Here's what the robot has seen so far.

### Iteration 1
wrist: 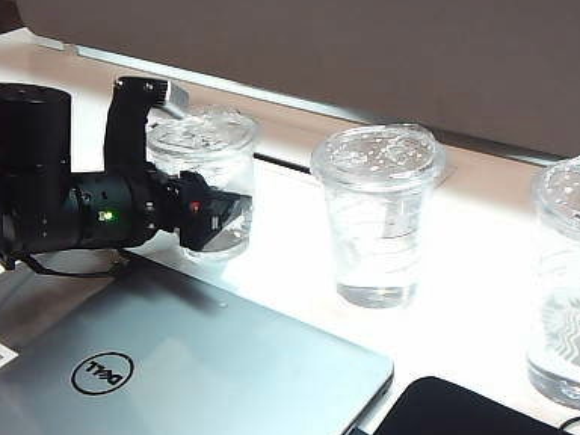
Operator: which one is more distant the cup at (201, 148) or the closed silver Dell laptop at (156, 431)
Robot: the cup
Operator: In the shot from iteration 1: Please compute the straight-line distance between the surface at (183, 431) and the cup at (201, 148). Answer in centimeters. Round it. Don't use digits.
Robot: twenty-four centimetres

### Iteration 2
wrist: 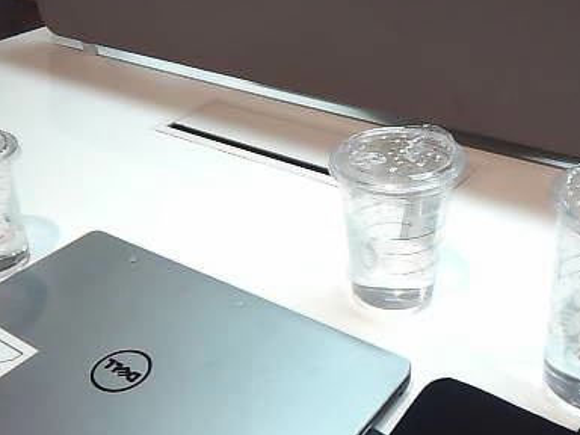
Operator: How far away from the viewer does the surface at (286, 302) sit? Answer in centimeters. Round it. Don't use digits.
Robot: fifty-five centimetres
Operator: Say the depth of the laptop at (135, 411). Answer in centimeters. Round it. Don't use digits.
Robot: forty-three centimetres
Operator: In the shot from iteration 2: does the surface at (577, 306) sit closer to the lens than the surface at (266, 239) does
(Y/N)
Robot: Y
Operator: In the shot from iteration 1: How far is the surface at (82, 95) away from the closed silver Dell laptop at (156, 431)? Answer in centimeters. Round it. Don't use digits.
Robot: sixty-six centimetres
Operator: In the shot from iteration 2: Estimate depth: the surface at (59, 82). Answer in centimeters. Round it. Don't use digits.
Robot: one hundred three centimetres
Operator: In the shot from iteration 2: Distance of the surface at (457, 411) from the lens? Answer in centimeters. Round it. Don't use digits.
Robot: forty-three centimetres
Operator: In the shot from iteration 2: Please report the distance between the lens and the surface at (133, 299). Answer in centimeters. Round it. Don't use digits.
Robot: fifty-three centimetres
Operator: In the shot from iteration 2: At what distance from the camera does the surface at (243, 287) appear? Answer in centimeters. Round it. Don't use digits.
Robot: fifty-seven centimetres
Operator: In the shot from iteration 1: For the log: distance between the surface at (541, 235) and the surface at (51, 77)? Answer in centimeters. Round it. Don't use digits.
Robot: eighty-four centimetres
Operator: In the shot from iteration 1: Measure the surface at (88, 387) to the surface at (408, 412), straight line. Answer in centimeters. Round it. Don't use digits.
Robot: twenty-one centimetres
